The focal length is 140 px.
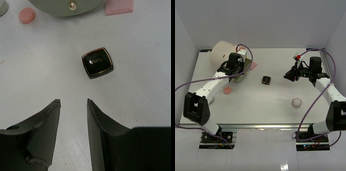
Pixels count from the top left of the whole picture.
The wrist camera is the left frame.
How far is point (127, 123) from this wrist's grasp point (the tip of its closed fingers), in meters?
0.19

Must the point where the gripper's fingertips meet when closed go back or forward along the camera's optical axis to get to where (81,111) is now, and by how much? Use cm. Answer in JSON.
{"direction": "forward", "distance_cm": 17.9}

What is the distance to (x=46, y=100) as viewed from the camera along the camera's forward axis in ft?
1.17

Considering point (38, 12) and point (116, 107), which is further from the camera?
point (38, 12)

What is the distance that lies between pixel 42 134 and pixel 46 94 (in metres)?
0.29

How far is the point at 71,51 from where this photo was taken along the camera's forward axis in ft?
1.28

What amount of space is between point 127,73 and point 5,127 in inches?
13.35

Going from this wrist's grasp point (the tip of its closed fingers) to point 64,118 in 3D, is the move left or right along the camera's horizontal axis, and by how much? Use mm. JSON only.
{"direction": "left", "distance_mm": 37}

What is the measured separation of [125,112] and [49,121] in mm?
242

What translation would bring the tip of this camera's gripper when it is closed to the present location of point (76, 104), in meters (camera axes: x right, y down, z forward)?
(-0.010, 0.026, 0.188)

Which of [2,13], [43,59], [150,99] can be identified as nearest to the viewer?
[150,99]

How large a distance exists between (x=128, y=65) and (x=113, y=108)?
112 millimetres

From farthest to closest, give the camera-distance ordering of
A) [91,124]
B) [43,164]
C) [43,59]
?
[43,59], [91,124], [43,164]

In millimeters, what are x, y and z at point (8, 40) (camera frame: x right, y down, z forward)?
(-261, -151, 457)

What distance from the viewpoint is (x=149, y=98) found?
12.09 inches

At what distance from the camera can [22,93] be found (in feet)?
1.24

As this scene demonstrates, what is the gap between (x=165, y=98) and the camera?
11.83 inches

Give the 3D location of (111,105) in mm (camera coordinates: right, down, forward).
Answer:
(57, 46, 318)

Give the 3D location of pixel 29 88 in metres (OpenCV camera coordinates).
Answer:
(-0.154, 0.008, 0.378)

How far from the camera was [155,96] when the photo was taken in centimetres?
30.6

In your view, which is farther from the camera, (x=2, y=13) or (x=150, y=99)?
(x=2, y=13)

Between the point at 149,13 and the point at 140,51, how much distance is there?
0.377 ft

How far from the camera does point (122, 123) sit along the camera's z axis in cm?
30.1

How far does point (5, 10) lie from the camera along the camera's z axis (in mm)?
502

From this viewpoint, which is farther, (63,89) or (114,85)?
(63,89)

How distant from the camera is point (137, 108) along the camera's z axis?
0.30m

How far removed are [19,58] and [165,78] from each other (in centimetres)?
40.1
